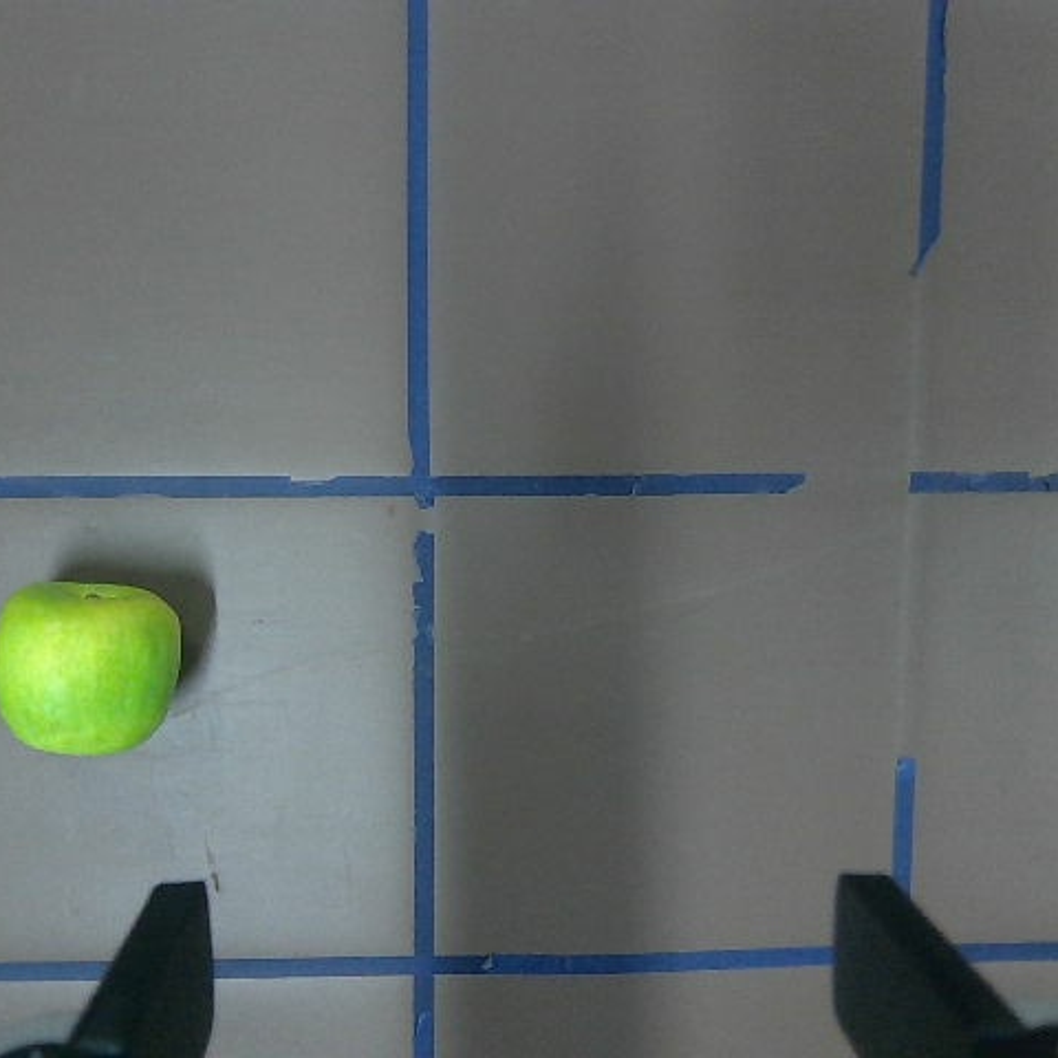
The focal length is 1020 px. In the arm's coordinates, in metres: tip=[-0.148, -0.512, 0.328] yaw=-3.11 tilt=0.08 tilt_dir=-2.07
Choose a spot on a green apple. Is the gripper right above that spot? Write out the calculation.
Green apple: at (87, 655)
Spot straight below the gripper: (442, 621)
Offset right in the picture ≈ -0.149 m
Offset up in the picture ≈ -0.002 m
Picture right, in the arm's axes = (cos(yaw), sin(yaw)) = (cos(-3.11), sin(-3.11)) = (-1.000, -0.032)
Picture up, in the arm's axes = (-sin(yaw), cos(yaw)) = (0.032, -1.000)
Move = offset right × picture right + offset up × picture up = -0.149 × (-1.000, -0.032) + (-0.002) × (0.032, -1.000) = (0.149, 0.007) m
Target = tip + move = (-0.148, -0.512) + (0.149, 0.007) = (0.001, -0.505) m
Length of the move = √(0.149² + 0.007²) = 0.149 m
Lined up (within 0.02 m)? 0.149 ≥ 0.02, so no
